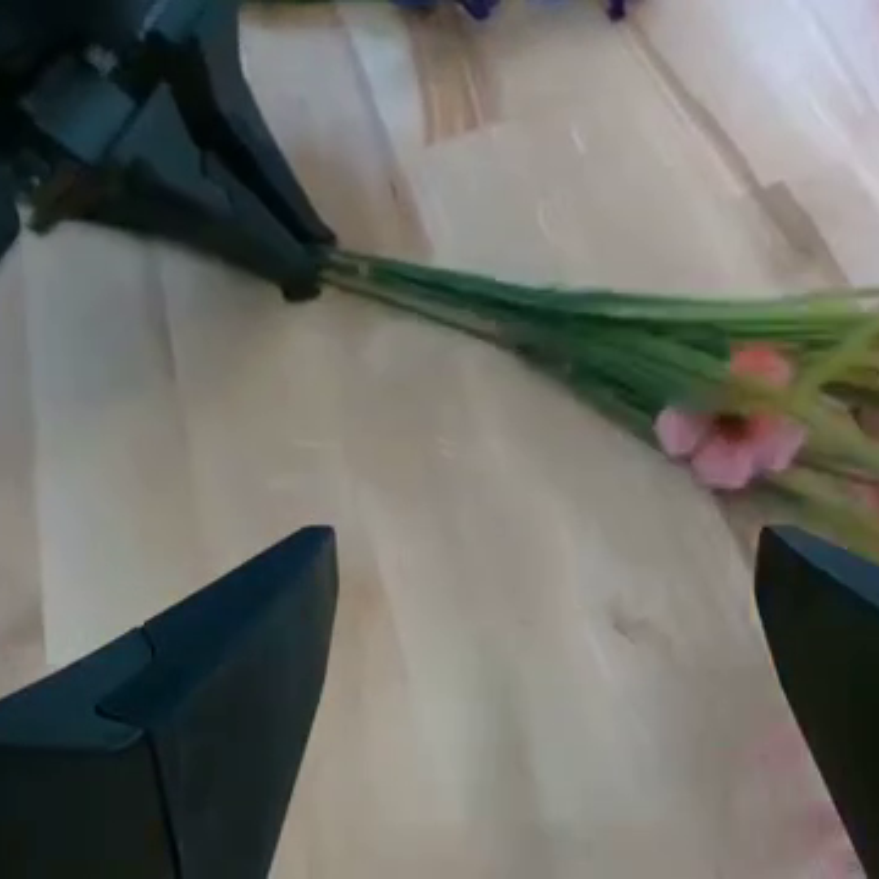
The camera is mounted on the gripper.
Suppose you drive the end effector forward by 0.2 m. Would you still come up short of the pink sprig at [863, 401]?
Nope.

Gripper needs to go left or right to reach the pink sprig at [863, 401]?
right

